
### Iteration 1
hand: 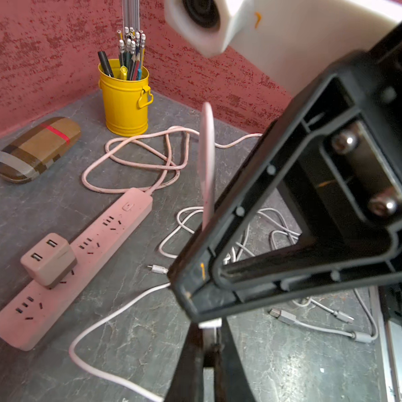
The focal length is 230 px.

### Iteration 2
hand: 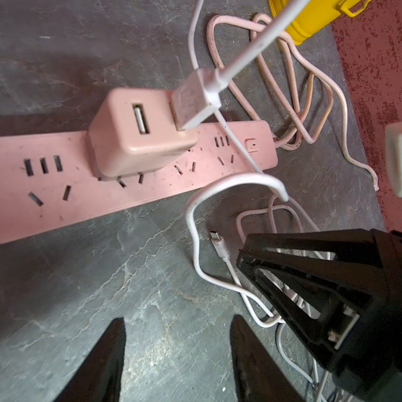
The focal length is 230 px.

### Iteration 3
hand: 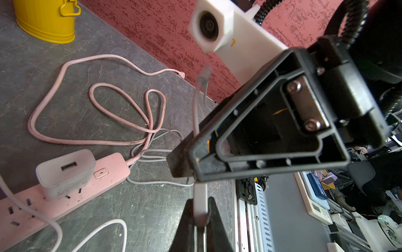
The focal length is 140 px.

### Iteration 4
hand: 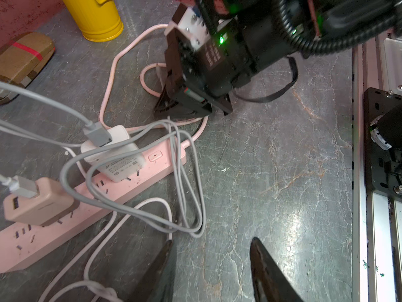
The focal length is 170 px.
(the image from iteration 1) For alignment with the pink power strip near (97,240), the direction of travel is left.
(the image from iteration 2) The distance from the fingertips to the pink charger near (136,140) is 7.4 cm.
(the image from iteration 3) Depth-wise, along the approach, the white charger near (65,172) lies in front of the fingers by 4.9 cm.
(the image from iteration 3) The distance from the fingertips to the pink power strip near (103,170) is 19.2 cm.
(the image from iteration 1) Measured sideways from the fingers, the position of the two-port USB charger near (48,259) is 16.5 cm left.
